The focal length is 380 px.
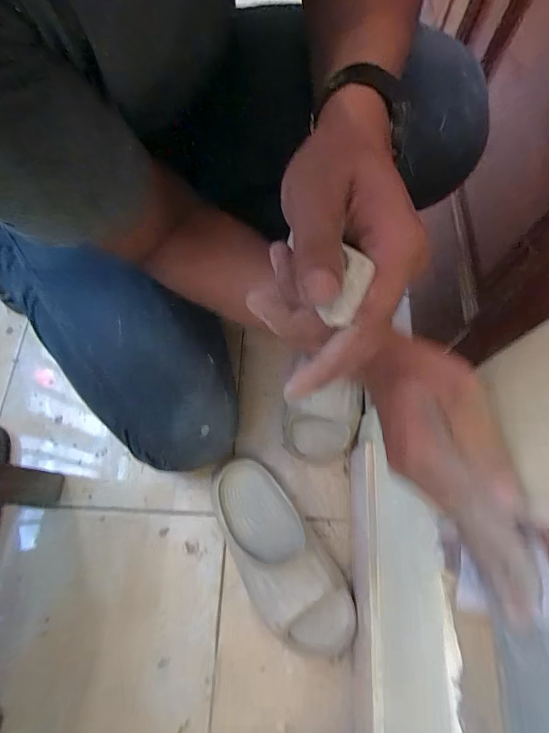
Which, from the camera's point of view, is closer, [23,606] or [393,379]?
[393,379]

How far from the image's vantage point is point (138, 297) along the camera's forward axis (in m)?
0.408

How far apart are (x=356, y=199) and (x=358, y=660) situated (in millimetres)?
591

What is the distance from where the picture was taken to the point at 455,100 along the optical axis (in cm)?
32.4

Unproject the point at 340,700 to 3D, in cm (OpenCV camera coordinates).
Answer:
(8.8, 44.4, 50.0)

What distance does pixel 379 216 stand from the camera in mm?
176

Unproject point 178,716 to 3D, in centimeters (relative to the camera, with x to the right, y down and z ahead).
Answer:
(-12.8, 46.7, 50.2)

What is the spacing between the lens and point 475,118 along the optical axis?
1.079 feet

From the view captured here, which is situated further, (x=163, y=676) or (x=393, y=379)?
(x=163, y=676)

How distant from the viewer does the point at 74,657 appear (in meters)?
0.517

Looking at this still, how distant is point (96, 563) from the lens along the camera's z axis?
55.5 cm

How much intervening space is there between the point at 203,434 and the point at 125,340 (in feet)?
0.502

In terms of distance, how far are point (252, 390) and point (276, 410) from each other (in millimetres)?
57

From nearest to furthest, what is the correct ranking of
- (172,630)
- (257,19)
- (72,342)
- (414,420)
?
1. (414,420)
2. (257,19)
3. (72,342)
4. (172,630)

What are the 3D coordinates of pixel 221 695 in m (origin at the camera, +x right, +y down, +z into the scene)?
(-0.072, 0.445, 0.509)

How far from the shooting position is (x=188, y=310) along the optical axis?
1.512ft

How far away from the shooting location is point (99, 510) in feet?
1.917

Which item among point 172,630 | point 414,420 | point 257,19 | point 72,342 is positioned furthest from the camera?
point 172,630

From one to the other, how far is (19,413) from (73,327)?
11.22 inches

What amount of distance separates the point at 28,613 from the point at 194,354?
0.483 metres

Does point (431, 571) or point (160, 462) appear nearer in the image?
point (431, 571)

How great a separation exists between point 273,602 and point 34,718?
0.348 metres

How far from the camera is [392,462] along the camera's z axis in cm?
24.4
